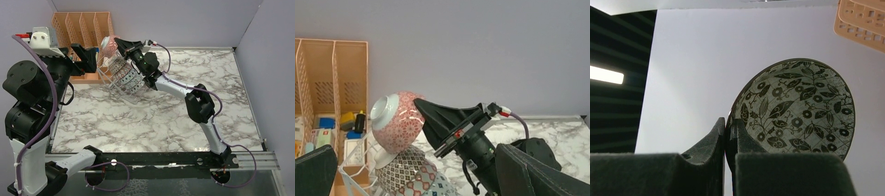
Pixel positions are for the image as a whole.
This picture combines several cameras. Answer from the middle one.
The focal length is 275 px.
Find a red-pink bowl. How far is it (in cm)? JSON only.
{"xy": [399, 123], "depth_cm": 43.1}
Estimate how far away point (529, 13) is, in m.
0.734
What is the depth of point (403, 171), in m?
0.519
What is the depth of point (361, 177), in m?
0.700
